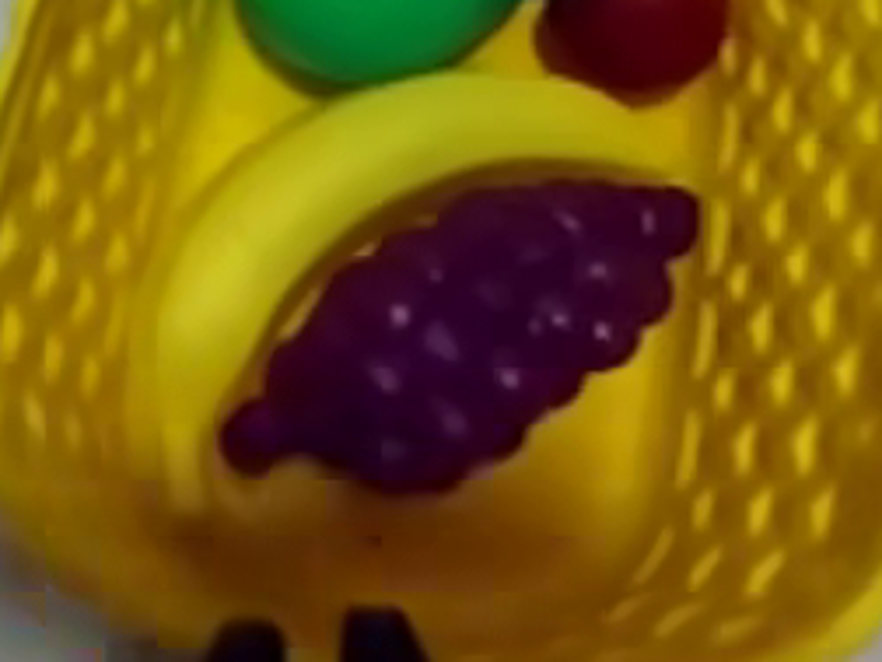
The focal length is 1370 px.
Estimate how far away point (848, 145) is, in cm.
28.5
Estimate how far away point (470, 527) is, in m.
0.314
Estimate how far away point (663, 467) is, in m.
0.319
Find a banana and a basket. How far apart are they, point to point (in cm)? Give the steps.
Banana: at (453, 127), depth: about 30.4 cm
Basket: at (673, 562), depth: about 29.6 cm
Offset across the image: about 10.9 cm
Depth offset = 30.4 - 29.6 = 0.8 cm
Total distance = sqrt(offset across the image^2 + depth offset^2) = sqrt(10.9^2 + 0.8^2) = 10.9 cm
